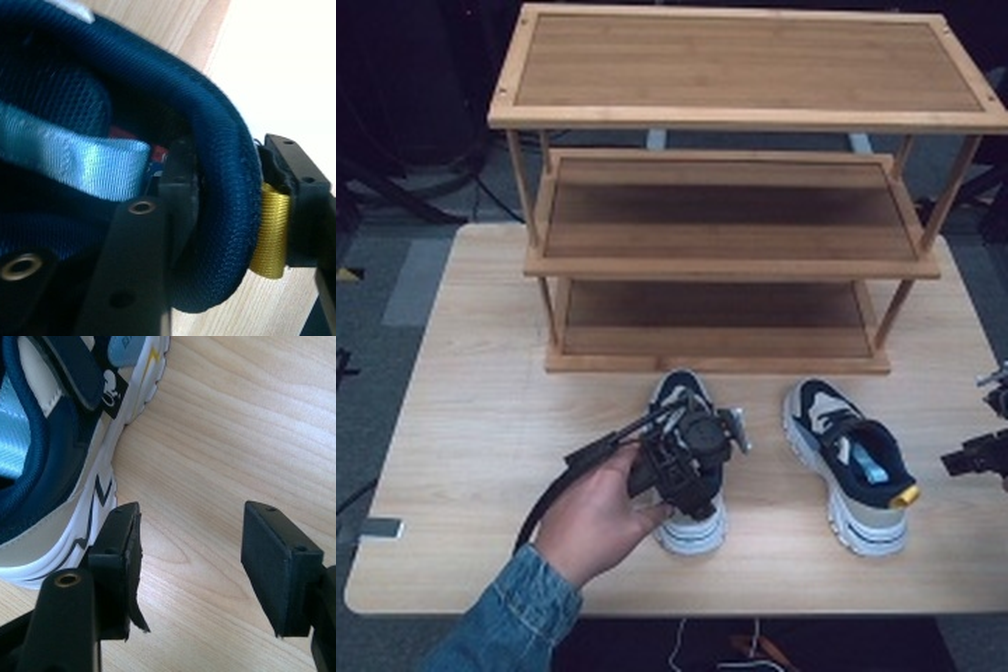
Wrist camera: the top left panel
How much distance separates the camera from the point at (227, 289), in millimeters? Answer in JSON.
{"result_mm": 81}
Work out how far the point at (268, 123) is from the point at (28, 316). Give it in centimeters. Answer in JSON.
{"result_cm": 14.0}
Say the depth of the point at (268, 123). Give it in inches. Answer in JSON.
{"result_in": 6.3}
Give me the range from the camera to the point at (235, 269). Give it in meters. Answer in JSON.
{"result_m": 0.087}
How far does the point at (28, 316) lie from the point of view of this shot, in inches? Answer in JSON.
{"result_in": 2.1}
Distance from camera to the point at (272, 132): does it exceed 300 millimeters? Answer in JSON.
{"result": false}
